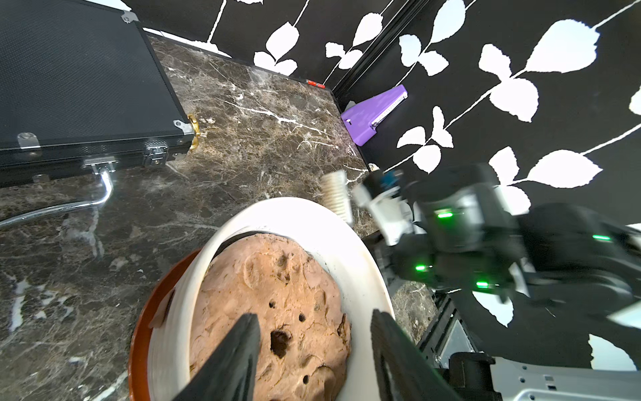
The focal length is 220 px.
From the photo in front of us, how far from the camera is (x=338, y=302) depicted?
25.8 cm

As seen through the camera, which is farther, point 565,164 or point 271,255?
point 565,164

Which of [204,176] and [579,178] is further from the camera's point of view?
[579,178]

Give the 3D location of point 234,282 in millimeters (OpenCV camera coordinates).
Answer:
(-70, 72, 197)

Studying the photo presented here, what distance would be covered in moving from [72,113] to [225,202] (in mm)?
192

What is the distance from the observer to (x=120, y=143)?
0.833 ft

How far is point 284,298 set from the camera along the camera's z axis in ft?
0.714

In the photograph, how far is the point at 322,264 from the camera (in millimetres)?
280

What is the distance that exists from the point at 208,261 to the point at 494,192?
0.720 ft

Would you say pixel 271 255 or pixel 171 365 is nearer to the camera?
pixel 171 365

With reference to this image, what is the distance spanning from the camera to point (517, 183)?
524 mm

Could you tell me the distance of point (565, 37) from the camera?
1.464 ft

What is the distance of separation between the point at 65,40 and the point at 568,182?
0.857 metres

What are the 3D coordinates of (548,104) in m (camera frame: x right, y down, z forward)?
(0.496, -0.178, 0.476)

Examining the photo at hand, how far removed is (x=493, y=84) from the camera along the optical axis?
0.531 metres

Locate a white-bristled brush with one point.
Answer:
[334,194]

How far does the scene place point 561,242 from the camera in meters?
0.182
